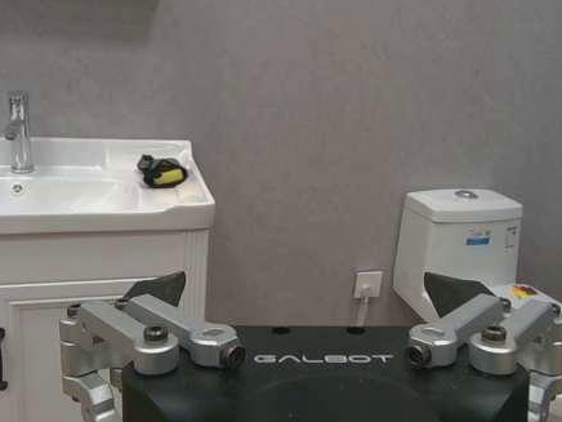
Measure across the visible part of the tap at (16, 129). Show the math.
Real span ≈ 19.3 cm
Edges: (13, 92), (21, 173)
Apparent span = √((21 − 13)² + (173 − 92)²) = 81 px
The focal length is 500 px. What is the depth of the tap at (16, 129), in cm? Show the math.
Distance from the camera = focal length × real span ÷ apparent span = 500 × 19.3 ÷ 81 = 119.1 cm
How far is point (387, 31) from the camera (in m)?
1.46
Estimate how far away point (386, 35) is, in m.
1.47
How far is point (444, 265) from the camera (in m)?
1.48
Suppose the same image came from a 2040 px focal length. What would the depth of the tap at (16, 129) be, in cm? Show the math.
Distance from the camera = focal length × real span ÷ apparent span = 2040 × 19.3 ÷ 81 = 486.1 cm
